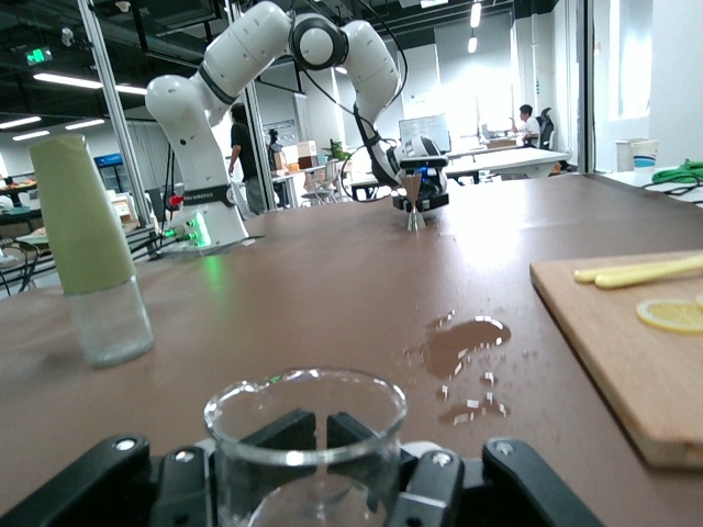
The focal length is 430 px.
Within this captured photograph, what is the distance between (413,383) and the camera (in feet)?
1.098

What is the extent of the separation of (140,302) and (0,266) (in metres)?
1.257

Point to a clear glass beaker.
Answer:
(305,438)

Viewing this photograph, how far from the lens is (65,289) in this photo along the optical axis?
1.426ft

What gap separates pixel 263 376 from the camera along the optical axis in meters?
0.383

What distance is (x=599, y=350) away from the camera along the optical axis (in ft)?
0.999

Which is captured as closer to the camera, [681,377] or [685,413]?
[685,413]

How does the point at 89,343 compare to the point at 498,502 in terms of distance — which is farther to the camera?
the point at 89,343

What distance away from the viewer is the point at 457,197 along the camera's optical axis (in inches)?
51.65

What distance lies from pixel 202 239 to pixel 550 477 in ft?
3.269

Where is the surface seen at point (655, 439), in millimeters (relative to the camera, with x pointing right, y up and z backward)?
(155, -90, -217)

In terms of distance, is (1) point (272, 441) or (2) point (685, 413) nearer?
(1) point (272, 441)

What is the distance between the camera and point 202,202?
3.283 feet

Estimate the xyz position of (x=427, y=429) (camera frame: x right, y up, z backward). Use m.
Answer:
(0.048, -0.108, -0.278)

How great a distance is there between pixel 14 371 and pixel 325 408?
501 millimetres

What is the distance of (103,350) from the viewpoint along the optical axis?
1.476 feet

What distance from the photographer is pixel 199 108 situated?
92.2cm

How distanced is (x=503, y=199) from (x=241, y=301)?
80.5 centimetres
